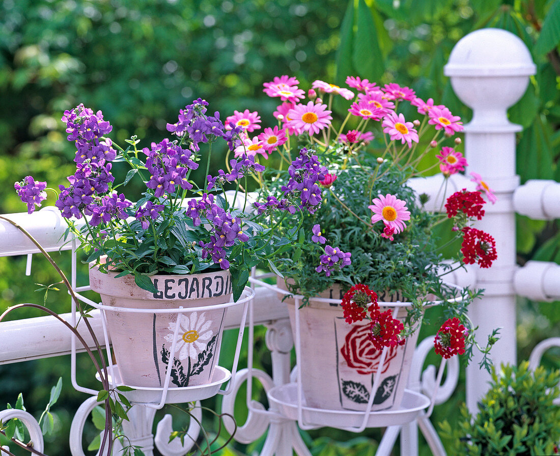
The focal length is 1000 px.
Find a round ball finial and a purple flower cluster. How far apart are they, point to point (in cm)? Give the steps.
Round ball finial: at (489, 75), depth ≈ 134.3 cm
Purple flower cluster: at (202, 126), depth ≈ 98.0 cm
Offset in the image plane ≈ 37.1 cm
Depth offset = 134.3 - 98.0 = 36.3 cm
Distance = √(offset in the image plane² + depth offset²) = √(37.1² + 36.3²) = 51.9 cm
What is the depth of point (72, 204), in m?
0.93
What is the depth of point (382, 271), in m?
1.08
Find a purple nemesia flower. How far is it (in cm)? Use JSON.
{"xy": [304, 181], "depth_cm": 98.9}
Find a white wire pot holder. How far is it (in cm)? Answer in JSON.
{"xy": [342, 387], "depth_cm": 111.7}
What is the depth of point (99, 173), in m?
0.94
